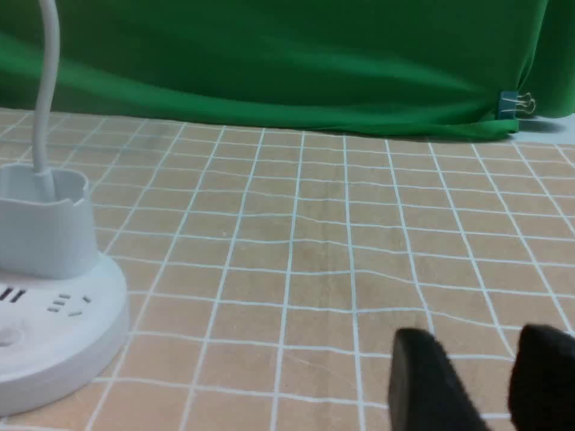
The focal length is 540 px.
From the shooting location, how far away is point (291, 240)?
0.421 m

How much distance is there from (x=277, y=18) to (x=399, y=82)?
149 mm

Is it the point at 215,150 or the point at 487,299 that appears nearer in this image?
the point at 487,299

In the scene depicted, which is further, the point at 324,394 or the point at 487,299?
the point at 487,299

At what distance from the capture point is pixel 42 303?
0.290 metres

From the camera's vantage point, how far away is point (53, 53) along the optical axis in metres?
0.285

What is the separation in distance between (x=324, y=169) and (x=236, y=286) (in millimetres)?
199

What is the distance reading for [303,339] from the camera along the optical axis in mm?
331

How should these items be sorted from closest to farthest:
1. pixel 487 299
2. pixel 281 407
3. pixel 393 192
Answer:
pixel 281 407 < pixel 487 299 < pixel 393 192

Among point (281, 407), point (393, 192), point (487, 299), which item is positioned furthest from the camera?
point (393, 192)

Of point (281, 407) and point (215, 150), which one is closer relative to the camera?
point (281, 407)

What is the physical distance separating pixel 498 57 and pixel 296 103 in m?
0.218

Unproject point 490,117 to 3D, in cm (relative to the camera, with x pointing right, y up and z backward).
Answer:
(22.7, 11.0, -62.3)

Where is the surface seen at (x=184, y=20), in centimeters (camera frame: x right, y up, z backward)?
(-11.1, 20.9, -58.1)

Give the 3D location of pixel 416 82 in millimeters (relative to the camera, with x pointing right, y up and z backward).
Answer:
(141, 145, -604)

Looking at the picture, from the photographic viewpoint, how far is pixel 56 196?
1.024 ft

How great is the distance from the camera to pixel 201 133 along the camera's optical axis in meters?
0.573

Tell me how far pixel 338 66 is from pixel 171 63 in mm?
187

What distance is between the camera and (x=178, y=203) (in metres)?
0.452

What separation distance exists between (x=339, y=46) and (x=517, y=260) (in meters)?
0.294

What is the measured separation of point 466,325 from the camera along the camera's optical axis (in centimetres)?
35.8

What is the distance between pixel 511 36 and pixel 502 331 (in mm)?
348

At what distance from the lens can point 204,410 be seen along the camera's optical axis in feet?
0.917
